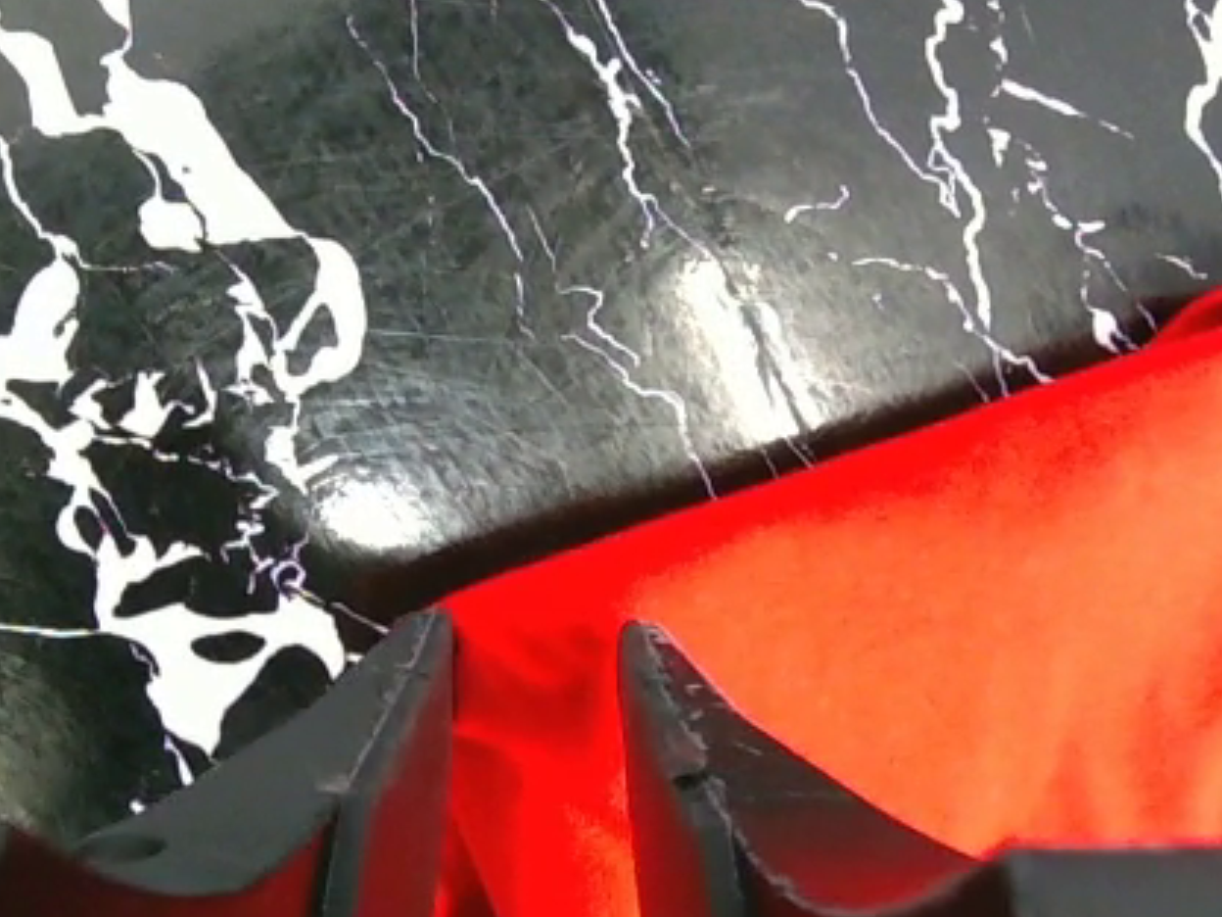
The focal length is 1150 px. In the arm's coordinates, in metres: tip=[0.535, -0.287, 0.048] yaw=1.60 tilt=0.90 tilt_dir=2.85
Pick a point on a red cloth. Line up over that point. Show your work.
Red cloth: at (1164, 598)
Spot straight below the gripper: (499, 641)
Offset right in the image ≈ 0.112 m
Offset up in the image ≈ 0.004 m
Image right, in the arm's axes = (cos(yaw), sin(yaw)) = (cos(1.60), sin(1.60)) = (-0.029, 1.000)
Image up, in the arm's axes = (-sin(yaw), cos(yaw)) = (-1.000, -0.029)
Move = offset right * image right + offset up * image up = 0.112 * (-0.029, 1.000) + 0.004 * (-1.000, -0.029) = (-0.007, 0.112) m
Goal = tip + move = (0.535, -0.287) + (-0.007, 0.112) = (0.528, -0.175) m
Length of the move = sqrt((-0.007)^2 + 0.112^2) = 0.112 m
Lined up already (within 0.02 m)? 0.112 >= 0.02, so no
